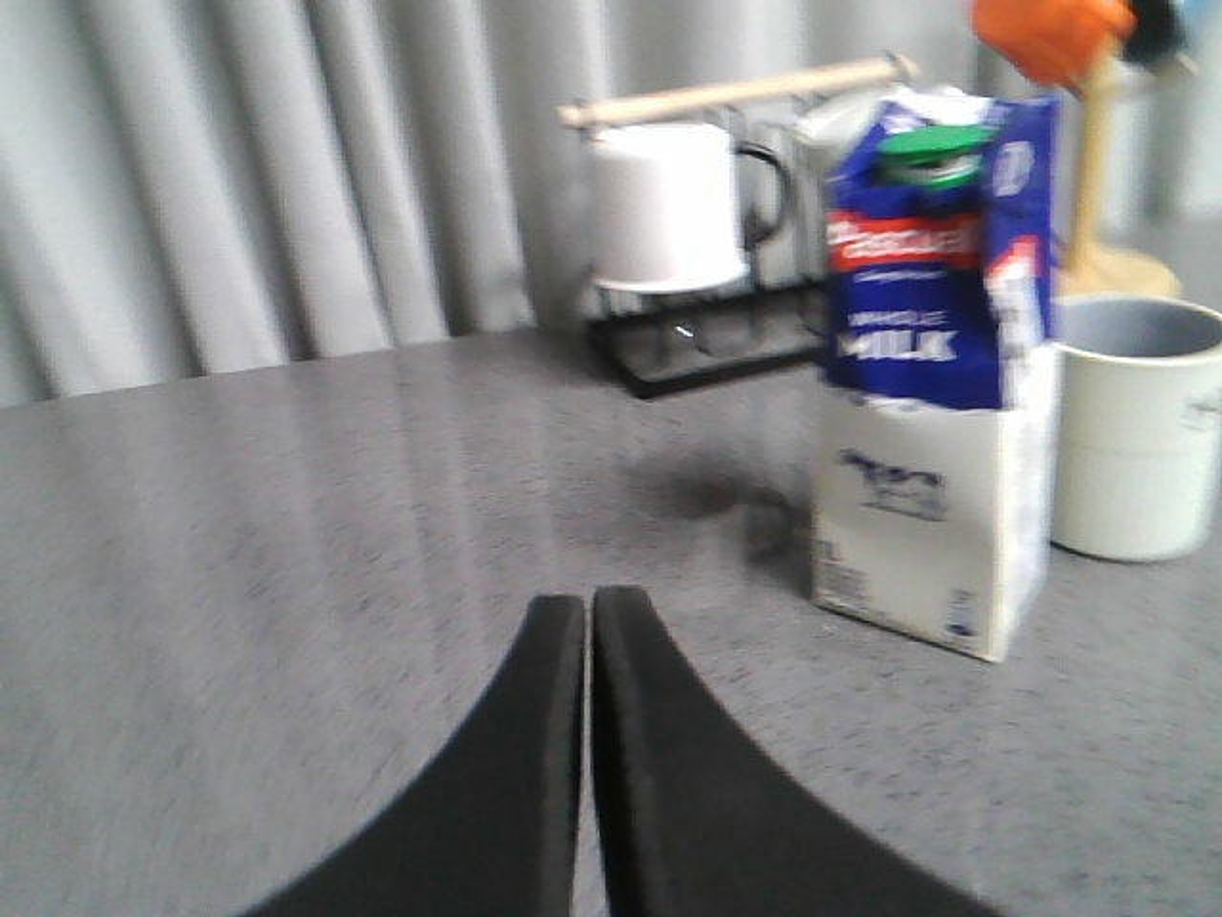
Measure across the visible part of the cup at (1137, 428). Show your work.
True size ≈ 12.1 cm
Endpoints: (1135, 560), (1140, 297)
Apparent size = √((1140 − 1135)² + (560 − 297)²) = 263 px
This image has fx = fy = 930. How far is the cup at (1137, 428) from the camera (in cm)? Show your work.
Distance from the camera = focal length × true size ÷ apparent size = 930 × 12.1 ÷ 263 = 42.8 cm
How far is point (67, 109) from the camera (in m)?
0.646
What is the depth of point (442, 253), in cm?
74.8
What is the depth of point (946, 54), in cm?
74.1
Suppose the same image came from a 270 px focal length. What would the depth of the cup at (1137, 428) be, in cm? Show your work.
Distance from the camera = focal length × true size ÷ apparent size = 270 × 12.1 ÷ 263 = 12.4 cm
